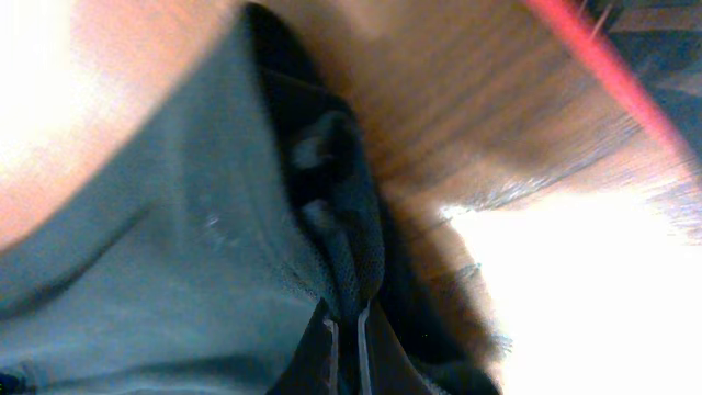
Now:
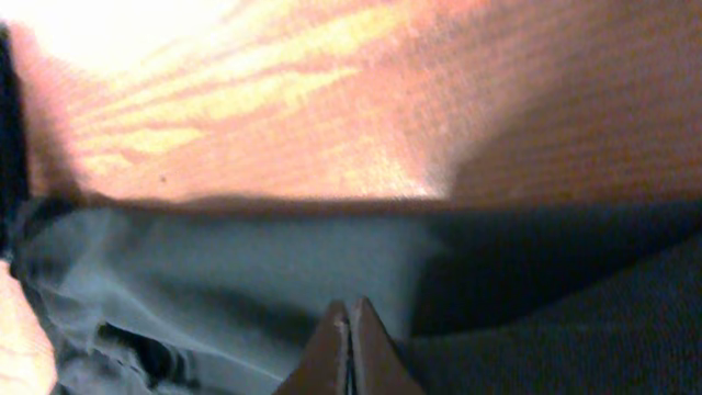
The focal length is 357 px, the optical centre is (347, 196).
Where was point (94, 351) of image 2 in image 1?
out of view
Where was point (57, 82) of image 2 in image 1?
out of view
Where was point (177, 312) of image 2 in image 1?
out of view
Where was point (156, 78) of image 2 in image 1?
out of view
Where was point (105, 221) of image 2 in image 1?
out of view
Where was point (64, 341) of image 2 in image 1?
out of view
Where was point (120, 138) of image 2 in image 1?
out of view
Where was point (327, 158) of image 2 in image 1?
[38, 182]
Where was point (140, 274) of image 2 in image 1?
out of view
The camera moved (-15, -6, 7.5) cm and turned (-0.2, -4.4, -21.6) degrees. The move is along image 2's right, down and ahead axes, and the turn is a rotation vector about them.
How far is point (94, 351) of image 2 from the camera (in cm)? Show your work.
Same point in image 1: out of view, so can't triangulate
Depth ≈ 26.2 cm
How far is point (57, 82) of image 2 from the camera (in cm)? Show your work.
Same point in image 1: out of view, so can't triangulate
Depth ≈ 31.0 cm
